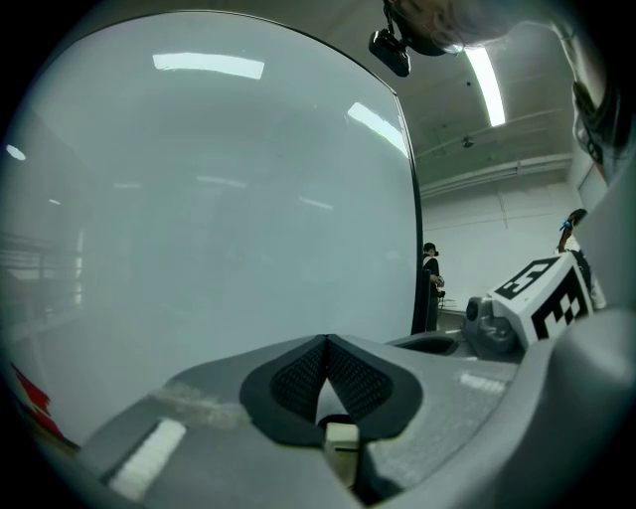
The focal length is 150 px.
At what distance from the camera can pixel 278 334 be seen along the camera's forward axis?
0.422 feet

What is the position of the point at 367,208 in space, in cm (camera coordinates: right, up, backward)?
(6.0, 6.3, -18.5)

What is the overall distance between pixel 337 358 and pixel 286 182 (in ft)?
0.505

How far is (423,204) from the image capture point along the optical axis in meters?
2.793

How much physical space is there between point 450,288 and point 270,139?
3.199 metres

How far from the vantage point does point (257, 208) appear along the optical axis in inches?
4.83

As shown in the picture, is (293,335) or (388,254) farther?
(388,254)

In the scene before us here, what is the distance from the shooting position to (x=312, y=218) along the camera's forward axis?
0.485 ft

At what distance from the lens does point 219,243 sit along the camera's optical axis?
0.107 meters

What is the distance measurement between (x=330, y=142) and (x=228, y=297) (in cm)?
20.4

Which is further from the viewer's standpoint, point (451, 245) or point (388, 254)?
point (451, 245)

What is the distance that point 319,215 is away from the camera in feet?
0.498

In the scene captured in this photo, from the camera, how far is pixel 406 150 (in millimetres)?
252

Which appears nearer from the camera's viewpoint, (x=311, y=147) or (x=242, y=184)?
(x=242, y=184)

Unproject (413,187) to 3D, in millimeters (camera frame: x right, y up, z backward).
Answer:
(181, 136, -250)

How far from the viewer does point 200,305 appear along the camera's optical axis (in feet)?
0.322

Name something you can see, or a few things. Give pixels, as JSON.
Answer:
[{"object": "person", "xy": [434, 281]}]

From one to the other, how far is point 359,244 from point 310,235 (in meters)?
0.064
